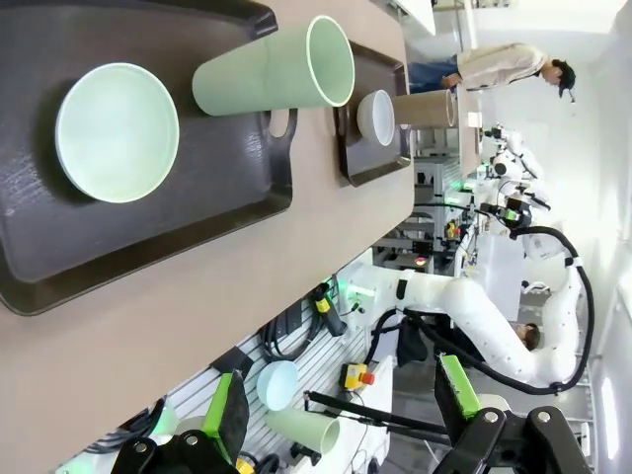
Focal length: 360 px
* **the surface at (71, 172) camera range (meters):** 0.212
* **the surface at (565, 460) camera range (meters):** 0.064
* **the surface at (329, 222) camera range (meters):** 0.651
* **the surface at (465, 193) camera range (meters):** 2.664
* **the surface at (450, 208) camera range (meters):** 2.387
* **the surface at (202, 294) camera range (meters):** 0.412
